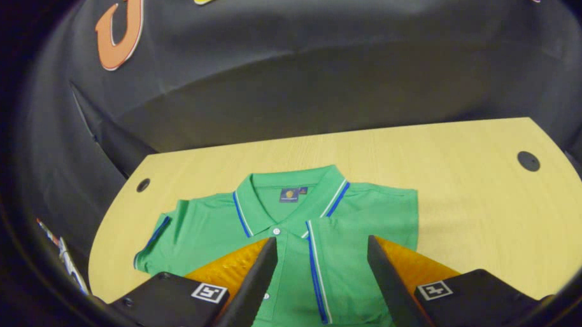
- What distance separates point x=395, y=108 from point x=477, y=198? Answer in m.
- About 0.227 m
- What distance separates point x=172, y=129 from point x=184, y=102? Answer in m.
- About 0.115 m
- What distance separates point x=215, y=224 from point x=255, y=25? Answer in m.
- About 0.352 m
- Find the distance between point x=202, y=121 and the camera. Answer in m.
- About 0.427 m
